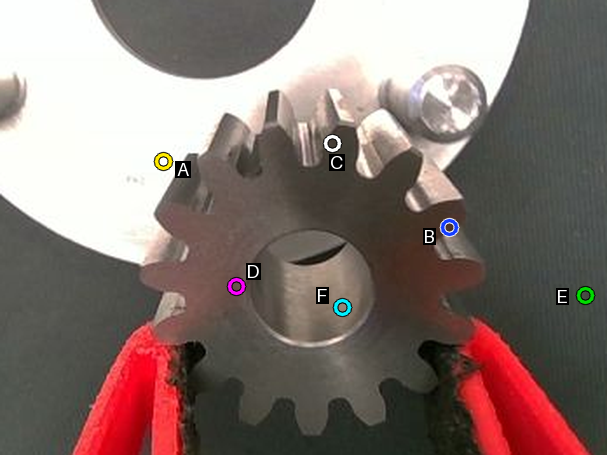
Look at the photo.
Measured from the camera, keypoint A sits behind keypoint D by 0.065 metres.
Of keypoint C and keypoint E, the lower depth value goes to keypoint C.
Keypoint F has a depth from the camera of 0.088 metres.
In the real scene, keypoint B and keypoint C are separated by 0.017 metres, point to point.
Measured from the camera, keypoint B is 0.079 metres away.
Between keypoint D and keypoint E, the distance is 0.111 metres.
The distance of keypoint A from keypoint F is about 0.072 metres.
